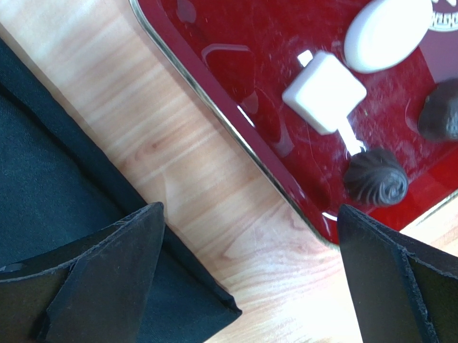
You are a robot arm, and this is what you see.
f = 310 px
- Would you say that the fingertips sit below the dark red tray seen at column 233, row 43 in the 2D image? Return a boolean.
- true
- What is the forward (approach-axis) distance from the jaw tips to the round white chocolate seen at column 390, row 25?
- about 47 millimeters
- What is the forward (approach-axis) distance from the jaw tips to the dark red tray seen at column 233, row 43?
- about 47 millimeters
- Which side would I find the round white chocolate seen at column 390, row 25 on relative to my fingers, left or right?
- right
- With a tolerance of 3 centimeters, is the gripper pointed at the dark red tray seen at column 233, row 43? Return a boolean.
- false
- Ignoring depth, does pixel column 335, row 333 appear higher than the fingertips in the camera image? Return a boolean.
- false
